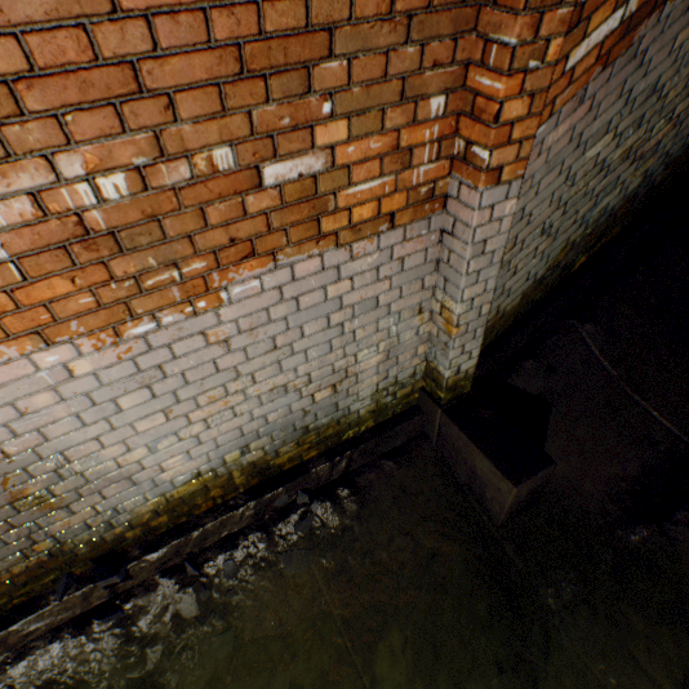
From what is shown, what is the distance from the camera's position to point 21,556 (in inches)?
83.0

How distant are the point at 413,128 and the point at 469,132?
0.85 ft

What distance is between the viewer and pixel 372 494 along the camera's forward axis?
9.87ft

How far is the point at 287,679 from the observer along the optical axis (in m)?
2.43

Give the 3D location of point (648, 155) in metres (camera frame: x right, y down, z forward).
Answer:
(2.01, -1.25, 2.81)

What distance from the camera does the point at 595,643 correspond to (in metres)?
2.58

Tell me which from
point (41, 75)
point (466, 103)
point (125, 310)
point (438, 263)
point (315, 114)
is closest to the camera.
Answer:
point (41, 75)

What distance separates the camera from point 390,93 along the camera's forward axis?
63.1 inches

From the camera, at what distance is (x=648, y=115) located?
2.56 m

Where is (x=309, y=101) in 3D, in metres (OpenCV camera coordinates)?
(-0.13, -0.85, 1.47)

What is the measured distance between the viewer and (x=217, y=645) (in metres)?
2.47

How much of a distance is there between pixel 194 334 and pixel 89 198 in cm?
69

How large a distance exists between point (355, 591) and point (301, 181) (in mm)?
2553

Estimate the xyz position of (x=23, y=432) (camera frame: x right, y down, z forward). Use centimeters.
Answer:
(-136, 38, 171)

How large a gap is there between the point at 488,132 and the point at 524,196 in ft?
2.67

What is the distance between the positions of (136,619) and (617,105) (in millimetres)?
4117

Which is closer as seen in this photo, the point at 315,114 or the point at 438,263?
the point at 315,114

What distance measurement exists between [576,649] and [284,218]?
312cm

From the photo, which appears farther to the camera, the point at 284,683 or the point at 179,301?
the point at 284,683

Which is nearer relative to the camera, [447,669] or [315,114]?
[315,114]

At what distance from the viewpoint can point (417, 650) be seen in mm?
2526

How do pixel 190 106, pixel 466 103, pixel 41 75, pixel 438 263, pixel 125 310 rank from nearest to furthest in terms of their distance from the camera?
pixel 41 75, pixel 190 106, pixel 125 310, pixel 466 103, pixel 438 263

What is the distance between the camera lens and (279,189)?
1.62 m
